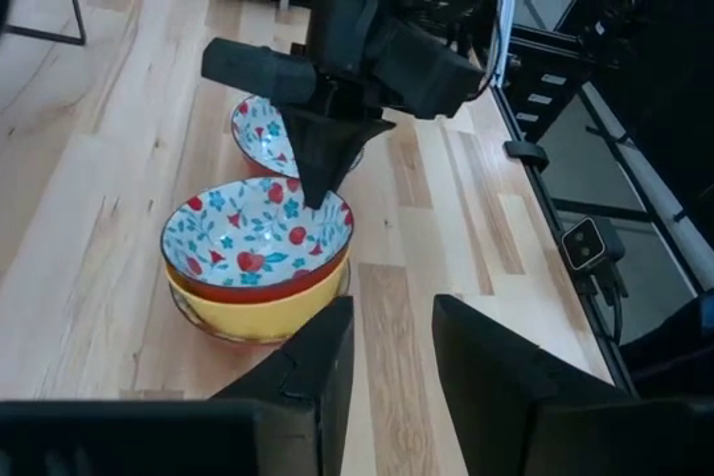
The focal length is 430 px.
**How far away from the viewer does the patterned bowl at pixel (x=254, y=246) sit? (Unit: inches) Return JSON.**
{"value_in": 12}

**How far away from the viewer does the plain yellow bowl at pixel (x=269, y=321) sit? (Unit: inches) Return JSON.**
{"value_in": 10}

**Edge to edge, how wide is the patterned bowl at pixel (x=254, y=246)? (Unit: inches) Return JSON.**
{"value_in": 5}

